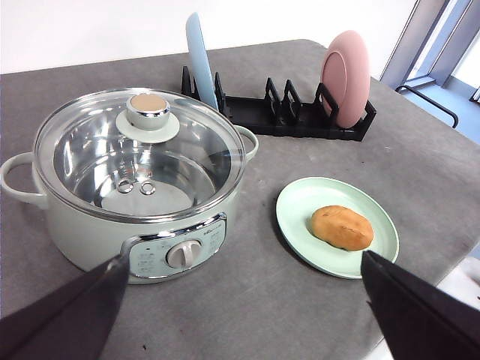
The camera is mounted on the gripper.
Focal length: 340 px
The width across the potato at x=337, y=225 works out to 6 cm.
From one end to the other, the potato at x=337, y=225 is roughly 9 cm.
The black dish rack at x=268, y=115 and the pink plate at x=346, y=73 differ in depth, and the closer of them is the pink plate.
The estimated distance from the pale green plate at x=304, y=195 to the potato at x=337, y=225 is 11 cm.
